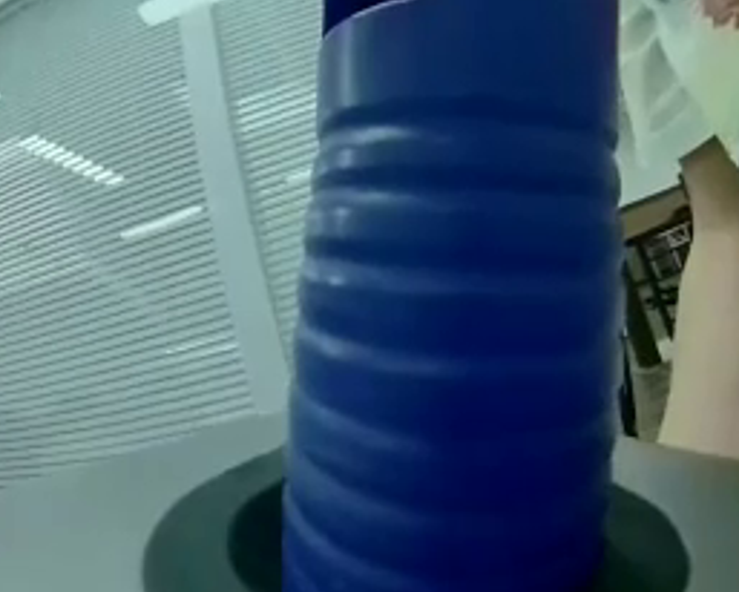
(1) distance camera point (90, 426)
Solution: 100.1 cm
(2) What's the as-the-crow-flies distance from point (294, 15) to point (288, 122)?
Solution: 29.8 cm
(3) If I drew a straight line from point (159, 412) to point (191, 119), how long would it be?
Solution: 70.7 cm
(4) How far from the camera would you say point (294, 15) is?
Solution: 93.2 cm
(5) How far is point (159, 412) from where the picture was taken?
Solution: 98.3 cm
